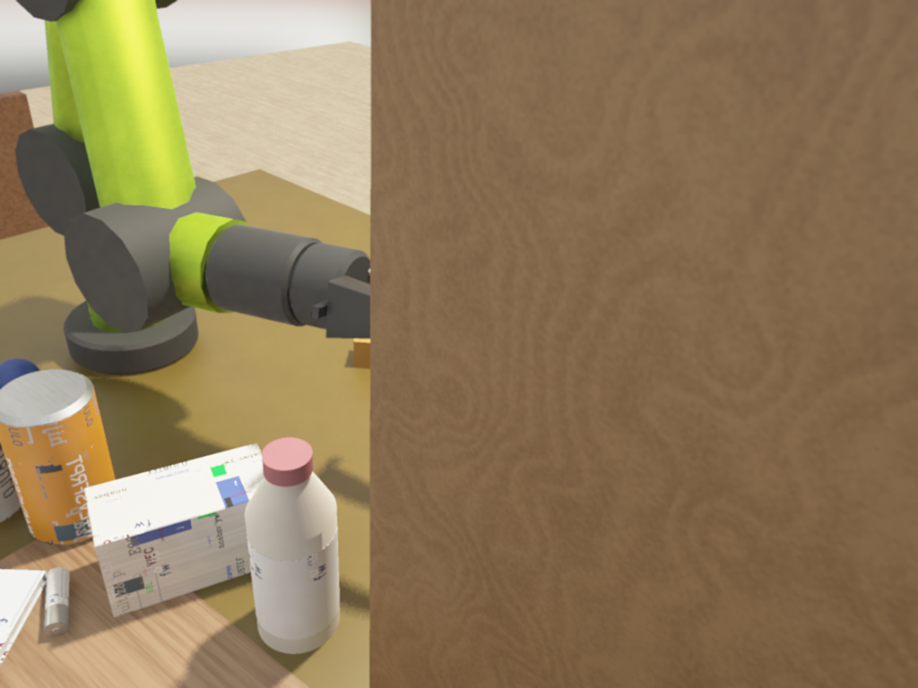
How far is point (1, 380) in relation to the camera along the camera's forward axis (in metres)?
0.698

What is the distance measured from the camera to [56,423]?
1.722 ft

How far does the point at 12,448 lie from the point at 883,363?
0.544 metres

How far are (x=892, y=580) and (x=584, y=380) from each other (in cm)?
10.0

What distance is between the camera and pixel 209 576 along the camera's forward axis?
554 mm

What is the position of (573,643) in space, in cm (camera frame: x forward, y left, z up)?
(29.8, -4.4, -11.6)

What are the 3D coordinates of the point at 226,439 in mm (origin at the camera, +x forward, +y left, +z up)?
(701, 212, -87)

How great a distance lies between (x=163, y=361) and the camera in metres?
0.783

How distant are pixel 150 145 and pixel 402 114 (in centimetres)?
39.4

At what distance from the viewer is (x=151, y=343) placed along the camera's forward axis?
0.767 metres

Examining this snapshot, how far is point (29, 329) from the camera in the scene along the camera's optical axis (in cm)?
83.4

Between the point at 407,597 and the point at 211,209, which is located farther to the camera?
the point at 211,209

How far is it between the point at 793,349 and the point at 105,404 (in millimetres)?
689

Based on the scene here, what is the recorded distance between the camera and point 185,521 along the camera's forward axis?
20.42 inches

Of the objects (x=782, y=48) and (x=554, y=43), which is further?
(x=554, y=43)

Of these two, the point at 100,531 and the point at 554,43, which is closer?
the point at 554,43

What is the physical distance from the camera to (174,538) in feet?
1.711
